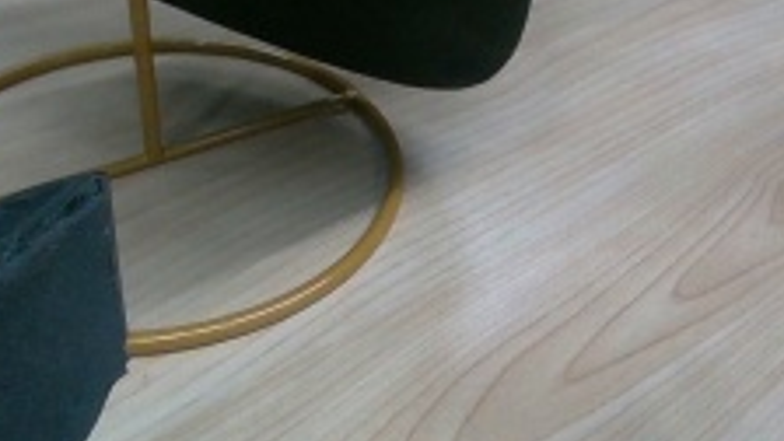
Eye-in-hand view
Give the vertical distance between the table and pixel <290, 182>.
0.000 metres
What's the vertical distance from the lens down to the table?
0.154 metres
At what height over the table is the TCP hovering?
0.080 metres
